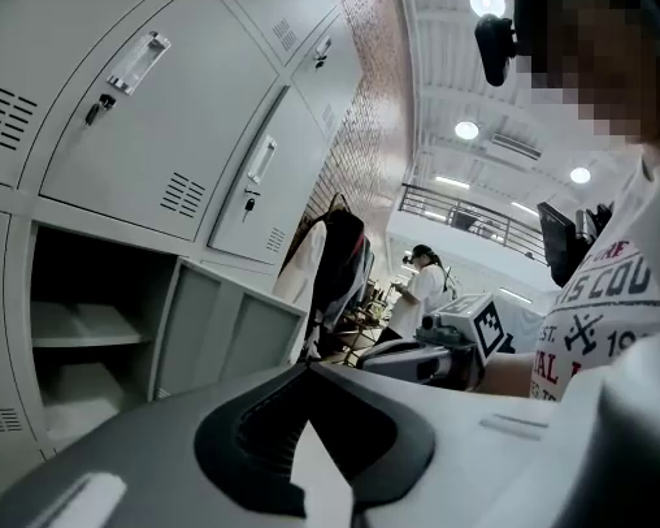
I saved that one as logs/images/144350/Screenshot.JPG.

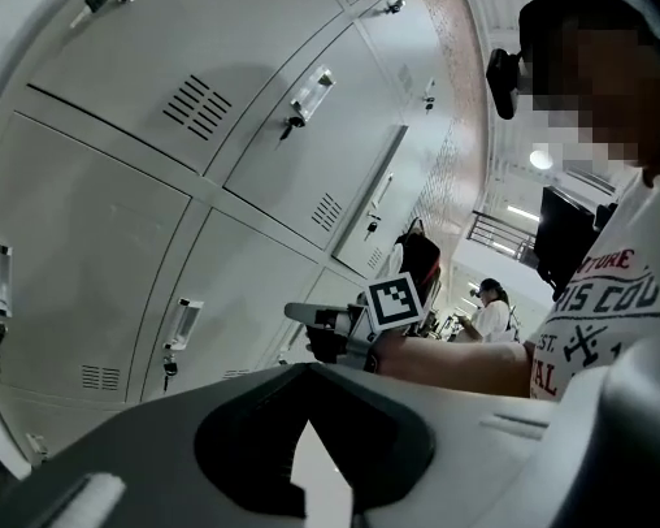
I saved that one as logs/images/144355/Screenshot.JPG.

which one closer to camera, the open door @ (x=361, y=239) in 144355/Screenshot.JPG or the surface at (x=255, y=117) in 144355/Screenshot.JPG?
the surface at (x=255, y=117) in 144355/Screenshot.JPG
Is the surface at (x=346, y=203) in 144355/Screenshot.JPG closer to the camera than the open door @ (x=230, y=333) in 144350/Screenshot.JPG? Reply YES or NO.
NO
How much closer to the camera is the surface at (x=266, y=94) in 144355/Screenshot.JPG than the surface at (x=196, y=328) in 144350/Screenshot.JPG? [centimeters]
8.2 cm
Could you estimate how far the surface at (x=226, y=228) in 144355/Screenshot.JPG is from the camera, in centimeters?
26.6 cm
